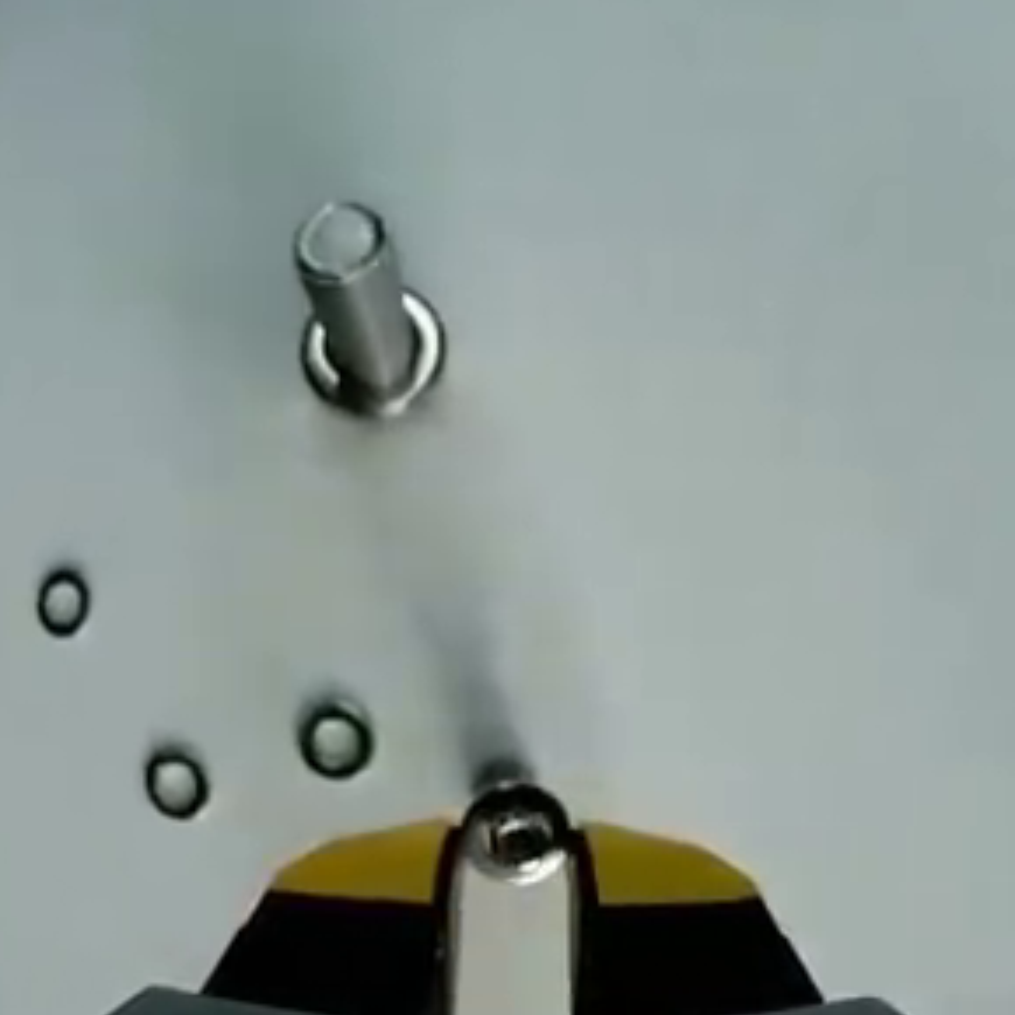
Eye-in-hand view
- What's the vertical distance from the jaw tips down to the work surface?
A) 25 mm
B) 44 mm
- B) 44 mm
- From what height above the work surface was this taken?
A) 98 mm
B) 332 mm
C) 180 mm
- C) 180 mm
